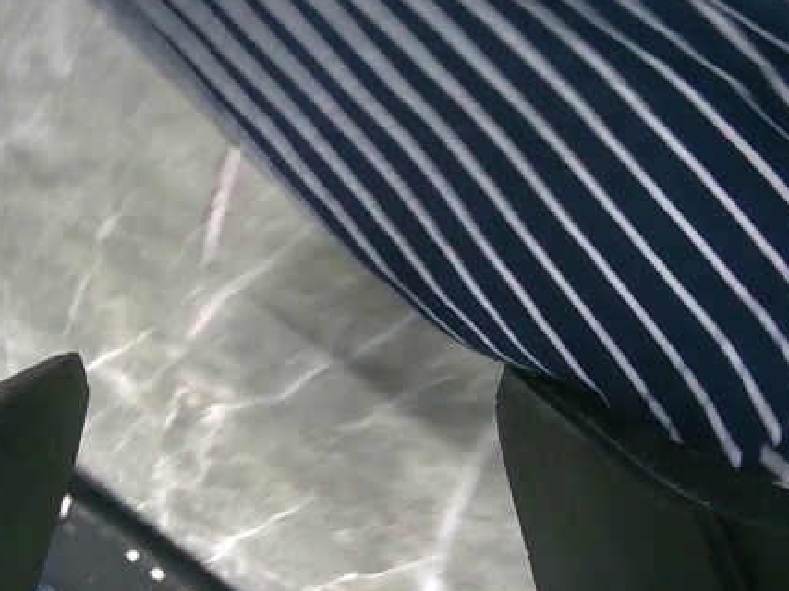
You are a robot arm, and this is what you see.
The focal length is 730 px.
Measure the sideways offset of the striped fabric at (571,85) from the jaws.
Right 4.8 centimeters.

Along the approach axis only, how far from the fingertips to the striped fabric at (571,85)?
2.1 centimeters.

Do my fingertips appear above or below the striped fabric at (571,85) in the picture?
Below.

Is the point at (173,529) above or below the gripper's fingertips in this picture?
Below.

